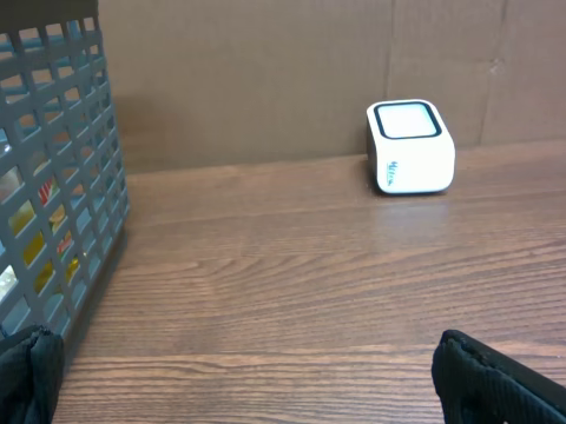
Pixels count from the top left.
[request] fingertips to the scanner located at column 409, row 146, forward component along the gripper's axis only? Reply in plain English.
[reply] In the gripper's forward direction, the gap from the tips to the scanner located at column 409, row 146 measures 37.5 centimetres.
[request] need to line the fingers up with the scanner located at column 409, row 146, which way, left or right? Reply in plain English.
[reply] To reach the scanner located at column 409, row 146, the hand has to go right.
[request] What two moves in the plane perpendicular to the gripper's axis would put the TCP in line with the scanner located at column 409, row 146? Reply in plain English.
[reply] Aligning the claw with the scanner located at column 409, row 146 in gripper coordinates takes 20.0 centimetres to the right and 5.7 centimetres down.
